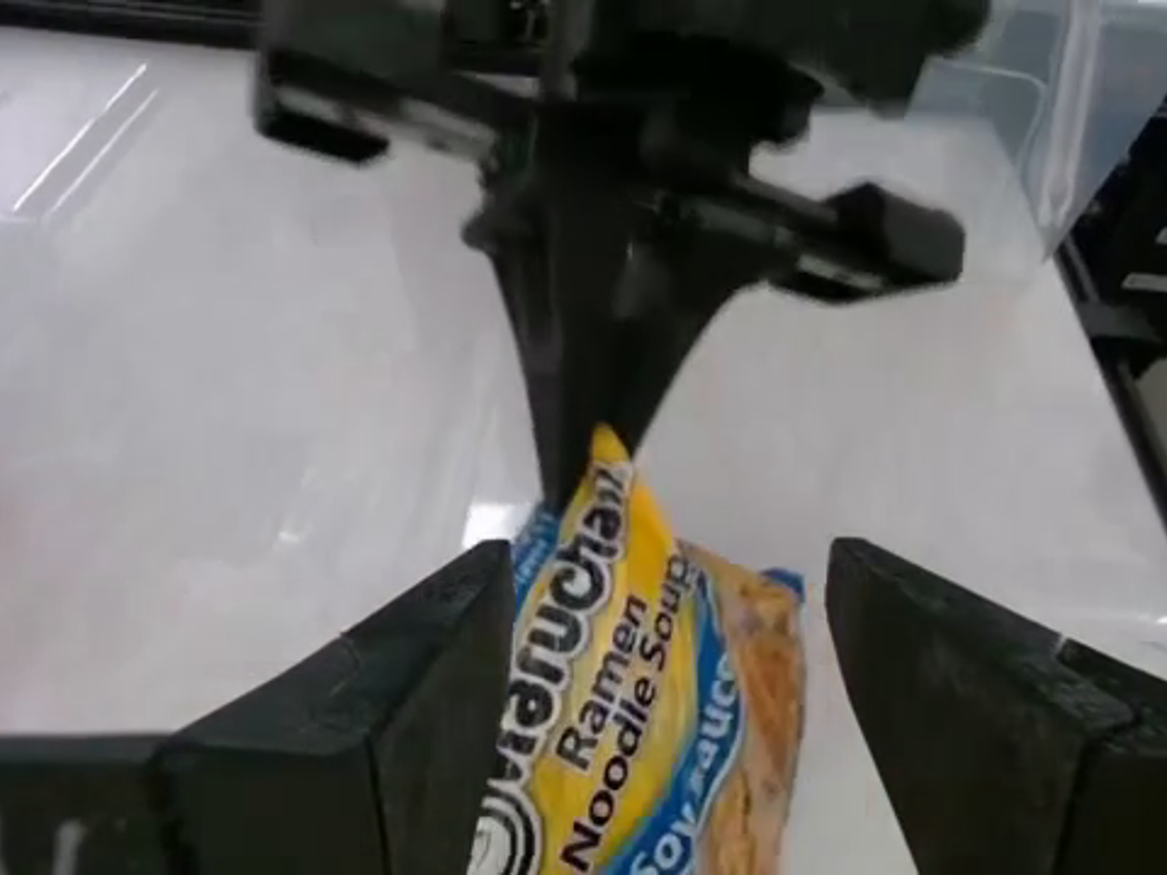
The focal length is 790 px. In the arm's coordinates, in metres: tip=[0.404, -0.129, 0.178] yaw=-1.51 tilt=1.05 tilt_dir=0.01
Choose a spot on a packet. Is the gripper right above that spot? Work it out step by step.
Packet: at (630, 693)
Going straight down, the gripper lands at: (623, 747)
Error right in the picture ≈ 0.002 m
Error up in the picture ≈ 0.011 m
Picture right, in the arm's axes = (cos(yaw), sin(yaw)) = (cos(-1.51), sin(-1.51)) = (0.061, -0.998)
Picture up, in the arm's axes = (-sin(yaw), cos(yaw)) = (0.998, 0.061)
Move = error right · picture right + error up · picture up = 0.002 · (0.061, -0.998) + 0.011 · (0.998, 0.061) = (0.011, -0.001) m
Goal = tip + move = (0.404, -0.129) + (0.011, -0.001) = (0.415, -0.130) m
Distance to move = √(0.011² + (-0.001)²) = 0.011 m
Lined up (within 0.02 m)? 0.011 < 0.02, so yes
